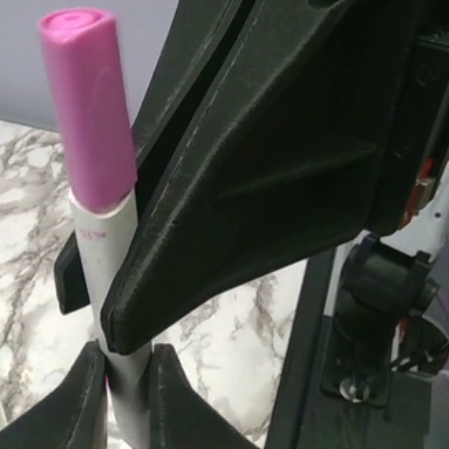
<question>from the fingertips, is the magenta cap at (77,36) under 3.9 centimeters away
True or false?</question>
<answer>False</answer>
